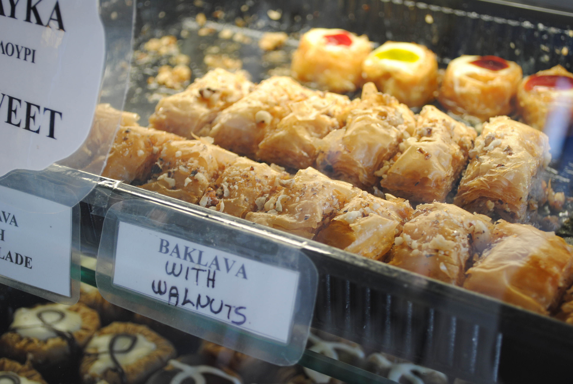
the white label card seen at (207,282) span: 0.077 meters
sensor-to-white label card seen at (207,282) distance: 0.247 meters
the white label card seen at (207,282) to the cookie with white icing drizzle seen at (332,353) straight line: 0.107 meters
